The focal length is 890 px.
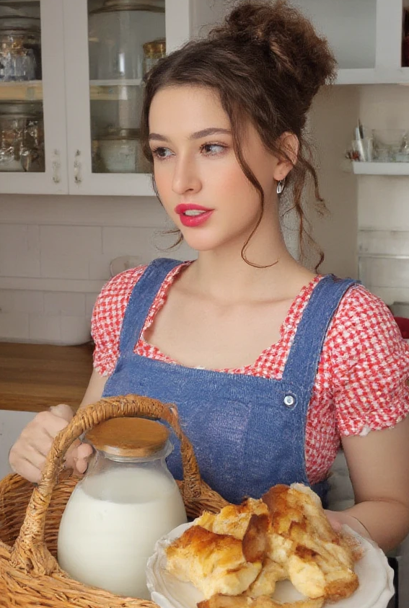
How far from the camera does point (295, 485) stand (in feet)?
3.25

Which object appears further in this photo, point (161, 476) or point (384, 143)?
point (384, 143)

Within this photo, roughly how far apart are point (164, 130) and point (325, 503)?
0.70 metres

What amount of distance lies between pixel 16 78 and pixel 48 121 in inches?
7.3

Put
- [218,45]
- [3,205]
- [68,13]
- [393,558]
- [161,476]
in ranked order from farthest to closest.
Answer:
[3,205] > [68,13] > [393,558] > [218,45] > [161,476]

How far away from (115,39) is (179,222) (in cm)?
159

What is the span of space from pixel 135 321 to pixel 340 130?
164 cm

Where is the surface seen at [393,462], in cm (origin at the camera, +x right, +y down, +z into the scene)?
(28, 23, 131)

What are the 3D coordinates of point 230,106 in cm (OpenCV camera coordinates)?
(4, -30, 135)

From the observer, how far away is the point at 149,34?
106 inches

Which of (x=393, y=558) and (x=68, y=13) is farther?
(x=68, y=13)

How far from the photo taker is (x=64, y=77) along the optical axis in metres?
2.77

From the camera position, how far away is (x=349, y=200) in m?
3.05

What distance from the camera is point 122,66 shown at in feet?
9.04

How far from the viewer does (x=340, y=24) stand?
2.96 m

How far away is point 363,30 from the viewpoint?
296 centimetres

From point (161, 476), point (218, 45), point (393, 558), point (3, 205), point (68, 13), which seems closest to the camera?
point (161, 476)

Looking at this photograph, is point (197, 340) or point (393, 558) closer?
point (197, 340)

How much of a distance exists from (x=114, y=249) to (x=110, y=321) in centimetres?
159

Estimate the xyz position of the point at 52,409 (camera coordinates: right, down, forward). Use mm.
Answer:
(-196, 136, 1142)

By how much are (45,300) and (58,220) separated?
11.7 inches

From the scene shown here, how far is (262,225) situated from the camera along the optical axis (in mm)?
1450

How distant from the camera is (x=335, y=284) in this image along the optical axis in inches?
54.6
